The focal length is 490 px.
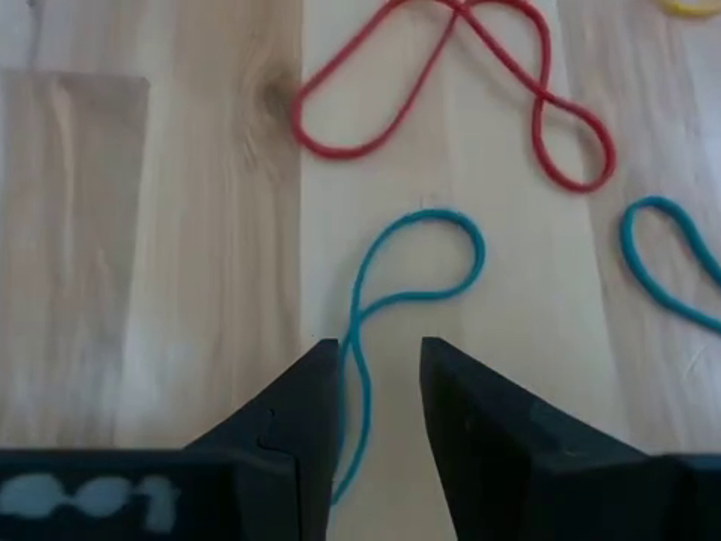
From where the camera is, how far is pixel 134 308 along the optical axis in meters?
0.12

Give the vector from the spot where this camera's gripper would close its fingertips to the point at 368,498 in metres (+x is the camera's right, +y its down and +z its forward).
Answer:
(-0.004, 0.035, 0.008)

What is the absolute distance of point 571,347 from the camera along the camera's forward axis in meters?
0.14

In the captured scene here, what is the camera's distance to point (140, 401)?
114mm

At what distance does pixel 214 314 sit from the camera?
4.84 inches

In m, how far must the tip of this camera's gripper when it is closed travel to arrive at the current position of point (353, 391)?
0.02

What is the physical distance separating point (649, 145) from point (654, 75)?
0.091 feet

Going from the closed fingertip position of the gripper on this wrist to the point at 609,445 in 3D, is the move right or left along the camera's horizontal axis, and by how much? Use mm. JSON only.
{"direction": "right", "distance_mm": 26}

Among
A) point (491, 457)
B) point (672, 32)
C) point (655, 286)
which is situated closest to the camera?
point (491, 457)

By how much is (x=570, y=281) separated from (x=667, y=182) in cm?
5.1

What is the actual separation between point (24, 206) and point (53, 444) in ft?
0.20

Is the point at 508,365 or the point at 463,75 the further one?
the point at 463,75

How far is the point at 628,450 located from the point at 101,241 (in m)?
0.12

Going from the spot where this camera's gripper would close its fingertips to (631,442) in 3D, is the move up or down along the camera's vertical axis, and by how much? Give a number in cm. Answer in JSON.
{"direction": "down", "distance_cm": 2.6}

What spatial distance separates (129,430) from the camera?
112mm

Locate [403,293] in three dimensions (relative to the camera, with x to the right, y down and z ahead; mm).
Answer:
(11, 6, 133)

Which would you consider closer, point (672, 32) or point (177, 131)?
point (177, 131)

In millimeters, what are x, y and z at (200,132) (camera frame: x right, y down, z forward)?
(-45, -39, 136)

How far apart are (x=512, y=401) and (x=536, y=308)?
0.07 meters

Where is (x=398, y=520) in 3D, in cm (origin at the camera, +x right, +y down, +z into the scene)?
(0.9, 6.1, 11.8)

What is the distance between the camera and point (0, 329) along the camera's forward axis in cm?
11.3

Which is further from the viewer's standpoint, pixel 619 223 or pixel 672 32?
pixel 672 32

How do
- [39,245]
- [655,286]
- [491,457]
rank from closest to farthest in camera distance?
1. [491,457]
2. [39,245]
3. [655,286]

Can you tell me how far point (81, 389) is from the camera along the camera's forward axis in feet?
0.37

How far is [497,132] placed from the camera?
0.500 ft

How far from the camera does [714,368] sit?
0.14 m

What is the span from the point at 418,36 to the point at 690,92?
9.6cm
